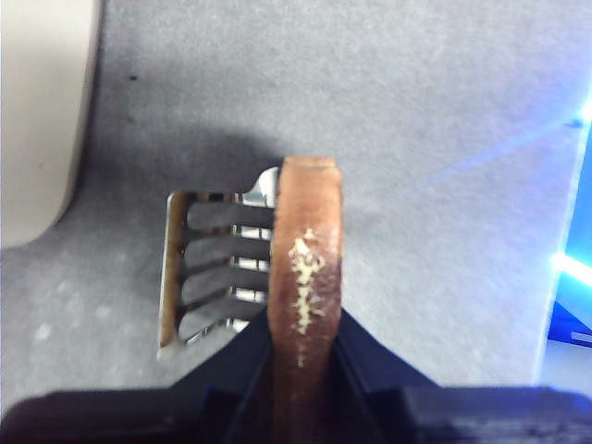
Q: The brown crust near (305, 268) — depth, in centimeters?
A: about 9.6 centimeters
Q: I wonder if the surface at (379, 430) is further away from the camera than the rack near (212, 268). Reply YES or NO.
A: NO
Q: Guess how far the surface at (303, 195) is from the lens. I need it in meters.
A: about 0.105 meters
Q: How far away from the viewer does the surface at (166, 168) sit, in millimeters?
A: about 257 millimeters
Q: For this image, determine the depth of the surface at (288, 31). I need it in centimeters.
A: about 23.8 centimeters
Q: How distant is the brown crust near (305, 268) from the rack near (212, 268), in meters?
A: about 0.172 meters
